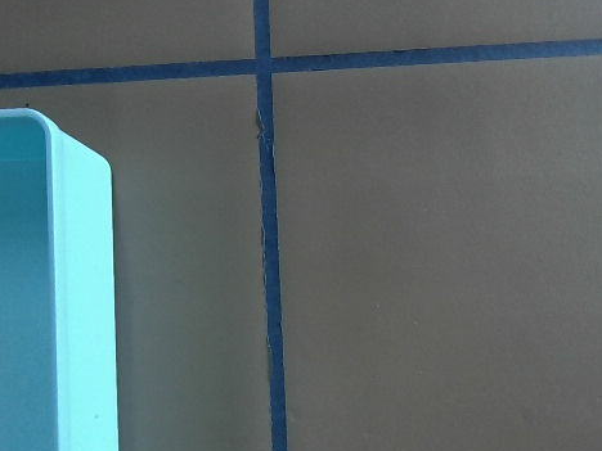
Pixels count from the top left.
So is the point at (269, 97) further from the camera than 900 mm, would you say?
No.
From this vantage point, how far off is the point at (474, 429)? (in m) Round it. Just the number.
0.39
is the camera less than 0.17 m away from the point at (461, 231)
No.
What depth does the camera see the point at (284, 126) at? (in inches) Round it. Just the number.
16
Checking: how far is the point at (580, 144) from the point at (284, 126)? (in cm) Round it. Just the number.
19
